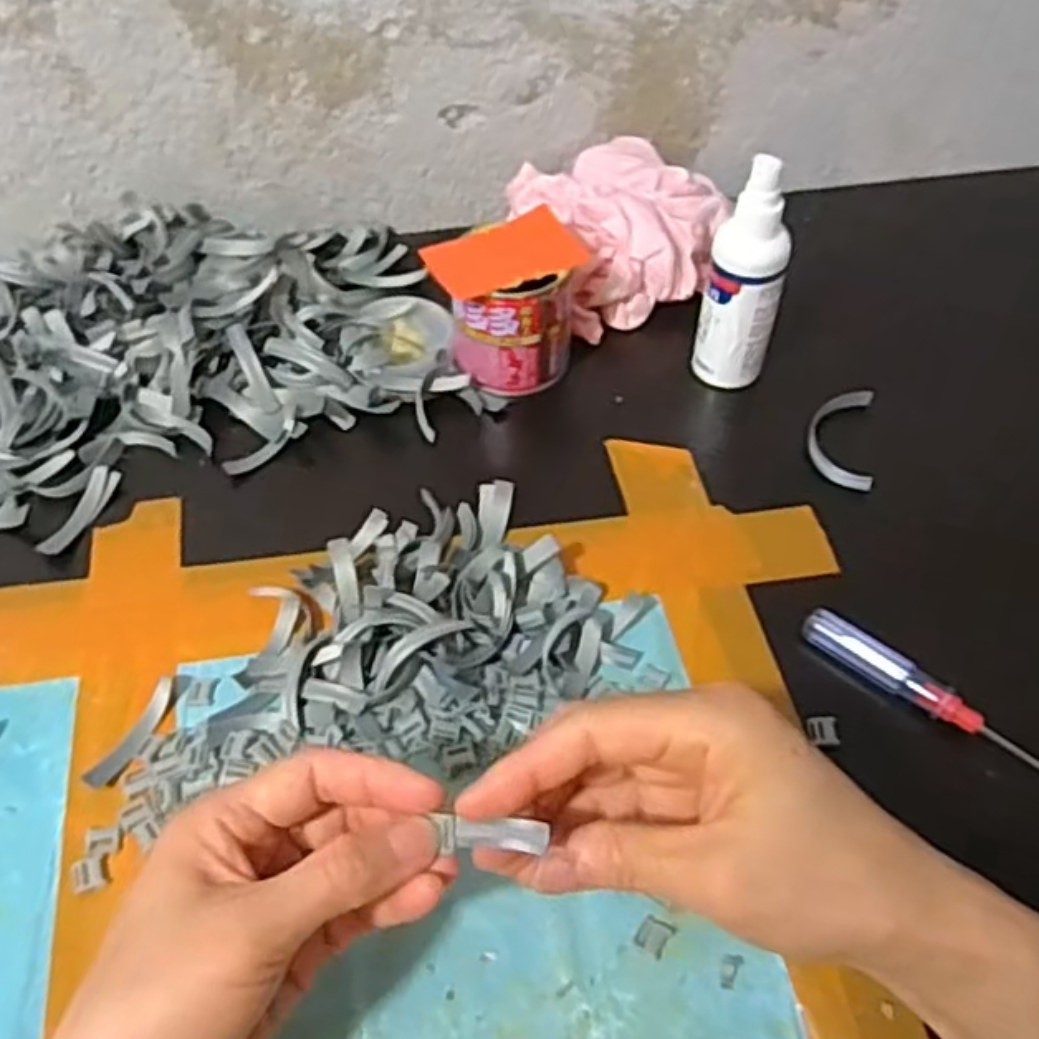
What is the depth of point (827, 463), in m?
0.520
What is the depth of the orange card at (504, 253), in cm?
51.2
